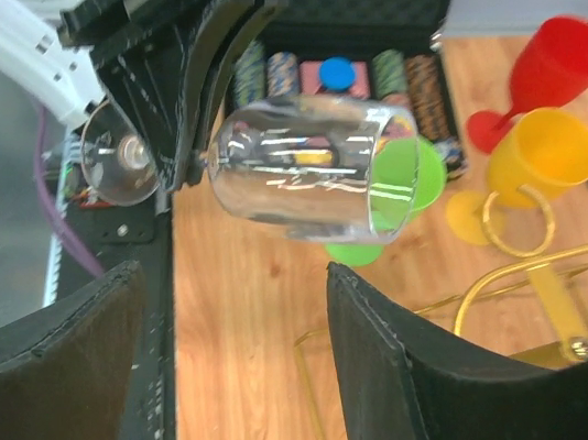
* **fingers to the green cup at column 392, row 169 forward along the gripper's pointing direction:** 2.4 in
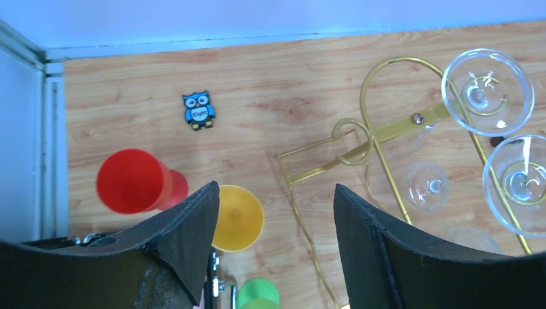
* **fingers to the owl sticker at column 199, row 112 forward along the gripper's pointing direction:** 12.2 in
